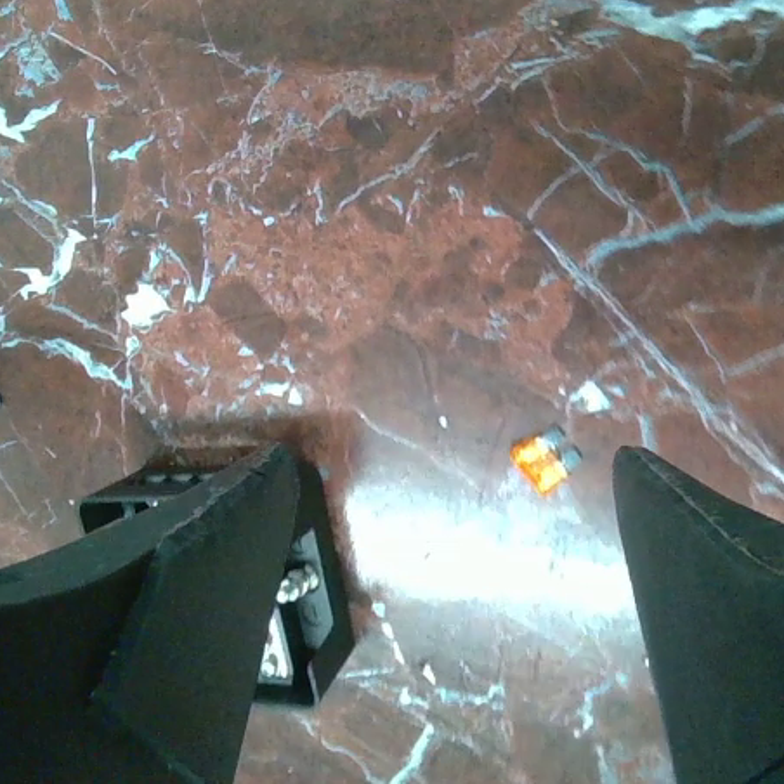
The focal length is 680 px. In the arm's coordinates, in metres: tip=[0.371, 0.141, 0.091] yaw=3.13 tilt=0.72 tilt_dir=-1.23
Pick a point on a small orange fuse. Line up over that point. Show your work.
Small orange fuse: pixel (545, 455)
Where the gripper would land: (512, 378)
Error right in the picture ~ 0.011 m
Error up in the picture ~ -0.026 m
Picture right, in the arm's axes = (cos(yaw), sin(yaw)) = (cos(3.13), sin(3.13)) = (-1.000, 0.012)
Picture up, in the arm's axes = (-sin(yaw), cos(yaw)) = (-0.012, -1.000)
Move = error right * picture right + error up * picture up = 0.011 * (-1.000, 0.012) + (-0.026) * (-0.012, -1.000) = (-0.011, 0.026) m
Goal = tip + move = (0.371, 0.141) + (-0.011, 0.026) = (0.360, 0.167) m
Distance to move = sqrt((-0.011)**2 + 0.026**2) = 0.028 m
Lined up before the move (within 0.02 m)? 0.028 >= 0.02, so no
